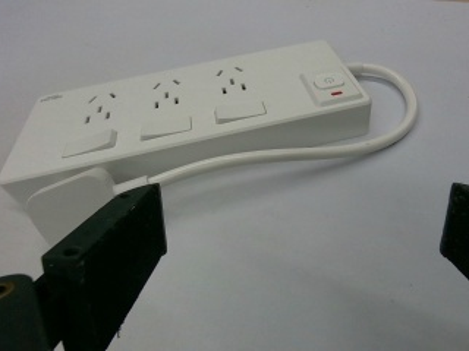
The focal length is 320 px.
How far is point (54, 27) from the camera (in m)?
0.38
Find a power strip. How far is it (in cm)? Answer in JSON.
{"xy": [273, 98], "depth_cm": 19.5}
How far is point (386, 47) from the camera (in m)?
0.27
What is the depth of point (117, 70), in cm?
28.8
